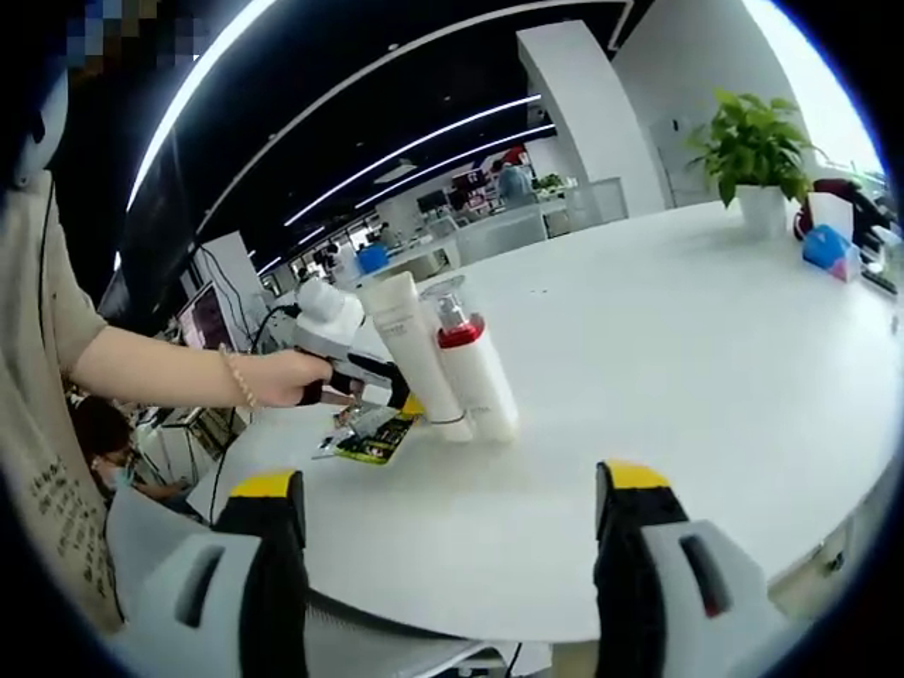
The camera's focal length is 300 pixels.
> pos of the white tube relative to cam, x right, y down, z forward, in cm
[-5.1, -3.1, 25.6]
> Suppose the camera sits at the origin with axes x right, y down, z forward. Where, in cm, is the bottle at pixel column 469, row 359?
[1.7, 1.7, 24.1]
